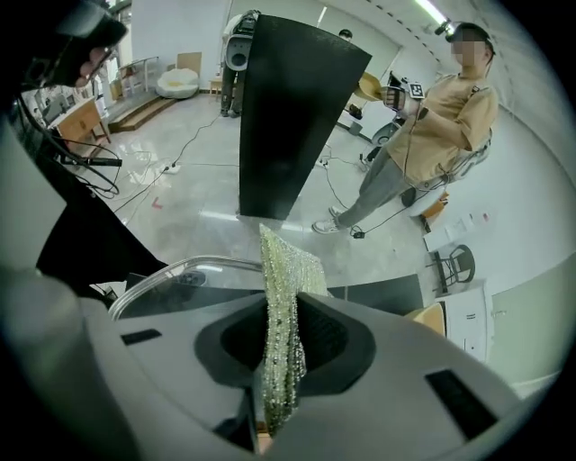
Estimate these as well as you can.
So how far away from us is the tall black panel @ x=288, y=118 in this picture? ~419 millimetres
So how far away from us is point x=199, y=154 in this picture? ~1181 millimetres
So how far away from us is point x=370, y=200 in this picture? ~752 millimetres
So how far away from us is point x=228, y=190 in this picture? ~1079 millimetres
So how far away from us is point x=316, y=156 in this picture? ~570 millimetres
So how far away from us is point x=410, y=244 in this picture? ~1536 millimetres
